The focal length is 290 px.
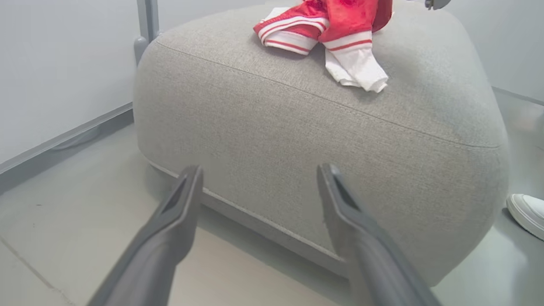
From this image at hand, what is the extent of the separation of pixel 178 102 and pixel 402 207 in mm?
316

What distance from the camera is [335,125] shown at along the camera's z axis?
1.056 ft

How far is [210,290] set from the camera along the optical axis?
467 mm

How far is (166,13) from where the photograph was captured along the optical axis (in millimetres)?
719

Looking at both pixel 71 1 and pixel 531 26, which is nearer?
pixel 71 1

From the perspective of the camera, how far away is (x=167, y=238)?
0.073m

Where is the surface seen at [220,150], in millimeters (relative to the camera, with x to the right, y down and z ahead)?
(-72, -4, 405)

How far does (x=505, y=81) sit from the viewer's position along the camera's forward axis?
1145 mm

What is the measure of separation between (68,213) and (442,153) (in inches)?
24.13

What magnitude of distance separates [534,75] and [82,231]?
1.544 metres

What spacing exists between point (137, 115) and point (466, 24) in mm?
1262

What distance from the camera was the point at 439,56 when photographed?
0.419 metres

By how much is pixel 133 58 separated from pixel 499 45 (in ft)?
4.316

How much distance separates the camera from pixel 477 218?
0.310 metres

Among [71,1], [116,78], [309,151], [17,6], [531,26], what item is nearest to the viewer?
[309,151]

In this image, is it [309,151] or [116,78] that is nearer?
[309,151]

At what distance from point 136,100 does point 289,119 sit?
27.2 cm

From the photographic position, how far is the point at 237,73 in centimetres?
36.1

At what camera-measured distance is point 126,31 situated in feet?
2.088

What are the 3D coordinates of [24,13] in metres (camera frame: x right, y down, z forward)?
(-0.415, -0.233, 0.438)

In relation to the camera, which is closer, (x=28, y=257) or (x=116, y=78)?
(x=28, y=257)

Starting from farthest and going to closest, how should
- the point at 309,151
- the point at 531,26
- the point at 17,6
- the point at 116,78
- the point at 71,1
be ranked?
the point at 531,26
the point at 116,78
the point at 71,1
the point at 17,6
the point at 309,151

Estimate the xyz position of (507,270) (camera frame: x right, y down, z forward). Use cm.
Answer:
(46.0, 23.1, 57.1)
